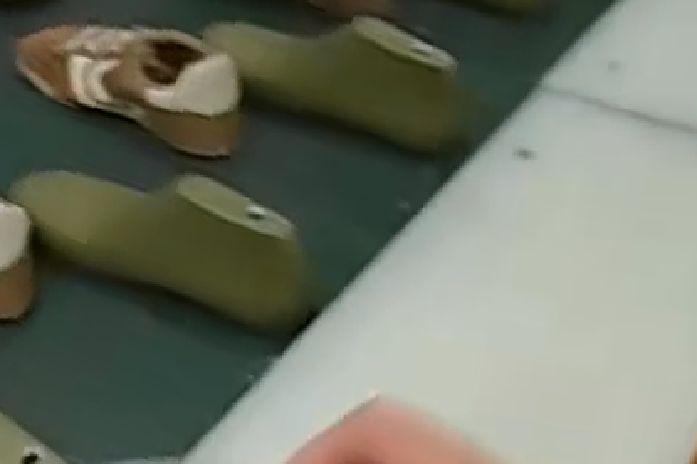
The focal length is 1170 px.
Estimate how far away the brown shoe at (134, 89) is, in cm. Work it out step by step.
Edges: (18, 41), (240, 132)
Physical size parallel to the image plane ~ 21.7 cm
Apparent size = sqrt((240 - 18)**2 + (132 - 41)**2) = 240 px
Depth = focal length * physical size / apparent size = 1170 * 21.7 / 240 = 105.8 cm
